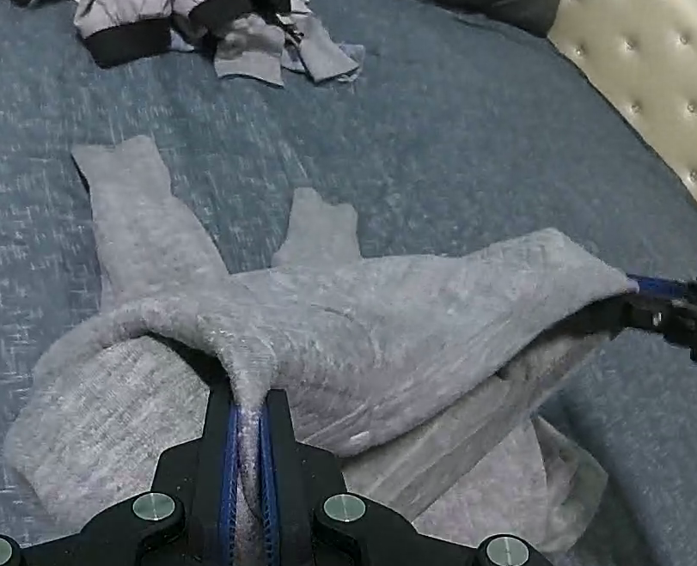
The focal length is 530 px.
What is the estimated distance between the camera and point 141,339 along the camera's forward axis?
0.412 ft

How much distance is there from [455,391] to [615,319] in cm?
12.6

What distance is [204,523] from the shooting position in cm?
7.8

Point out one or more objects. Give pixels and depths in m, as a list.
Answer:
- grey sweater (355,329): 0.156 m

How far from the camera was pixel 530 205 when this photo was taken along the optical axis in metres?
0.618

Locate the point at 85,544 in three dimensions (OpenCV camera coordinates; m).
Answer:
(-0.037, 0.040, 0.065)

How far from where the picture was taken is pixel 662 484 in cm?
42.9

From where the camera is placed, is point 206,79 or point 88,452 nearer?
point 88,452

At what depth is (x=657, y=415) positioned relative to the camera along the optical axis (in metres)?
0.485

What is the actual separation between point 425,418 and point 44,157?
13.33 inches

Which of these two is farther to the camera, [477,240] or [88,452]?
[477,240]

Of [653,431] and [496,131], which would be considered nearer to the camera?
[653,431]

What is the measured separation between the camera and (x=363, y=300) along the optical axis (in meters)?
0.167

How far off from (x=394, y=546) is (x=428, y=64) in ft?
2.529

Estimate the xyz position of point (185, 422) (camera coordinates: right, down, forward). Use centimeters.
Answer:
(-3.9, 3.5, 12.2)

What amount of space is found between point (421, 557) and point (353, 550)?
11 millimetres

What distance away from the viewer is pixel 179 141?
42.1 cm

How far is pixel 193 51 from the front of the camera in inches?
20.15
